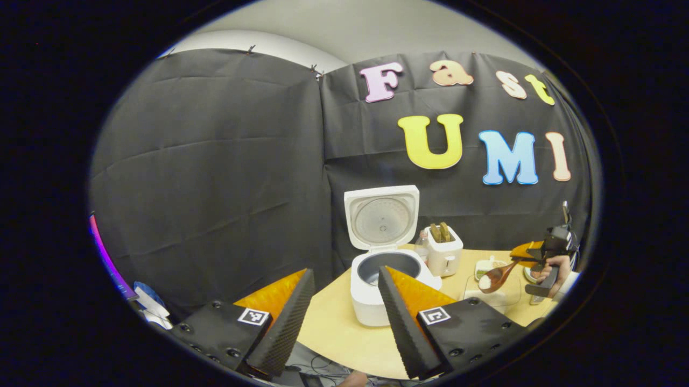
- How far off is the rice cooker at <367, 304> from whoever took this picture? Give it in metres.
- The depth is 0.349 m.
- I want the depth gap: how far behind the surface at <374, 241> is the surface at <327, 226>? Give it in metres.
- Roughly 0.551 m.
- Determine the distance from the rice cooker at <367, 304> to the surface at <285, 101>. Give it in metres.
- About 1.206 m, straight-line.
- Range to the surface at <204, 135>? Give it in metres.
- 0.516 m.
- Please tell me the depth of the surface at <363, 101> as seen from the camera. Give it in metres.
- I'd estimate 0.987 m.
